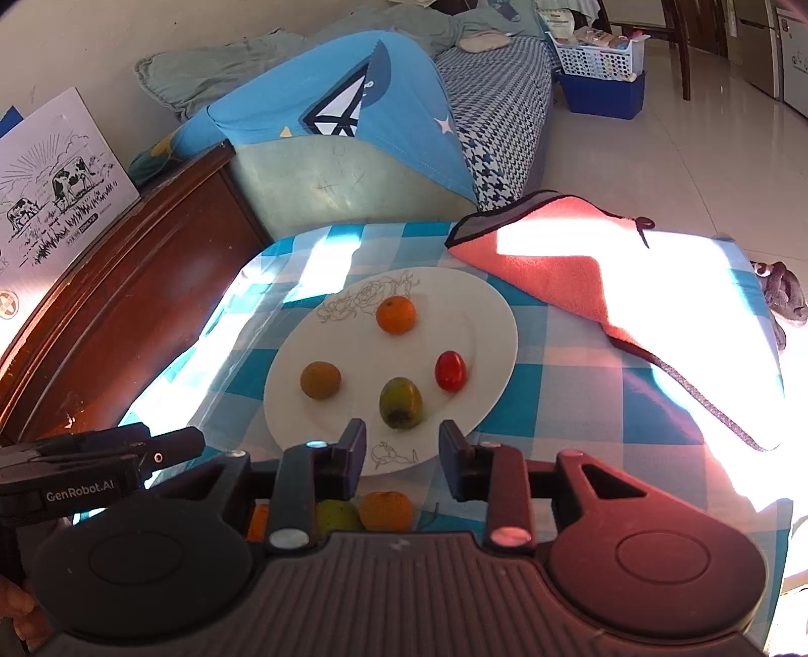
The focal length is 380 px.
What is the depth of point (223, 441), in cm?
29.5
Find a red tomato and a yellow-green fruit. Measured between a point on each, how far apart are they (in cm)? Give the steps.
Red tomato: at (450, 368), depth ≈ 24.4 cm
Yellow-green fruit: at (399, 400), depth ≈ 23.0 cm
Difference across the image ≈ 3.8 cm
Depth difference = 24.4 − 23.0 = 1.4 cm
Total distance = √(difference across the image² + depth difference²) = √(3.8² + 1.4²) = 4.0 cm
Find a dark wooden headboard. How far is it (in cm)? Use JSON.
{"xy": [139, 297], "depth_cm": 36.0}
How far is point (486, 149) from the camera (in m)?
0.439
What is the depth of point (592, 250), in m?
0.272
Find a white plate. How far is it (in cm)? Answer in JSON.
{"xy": [464, 316], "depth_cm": 29.2}
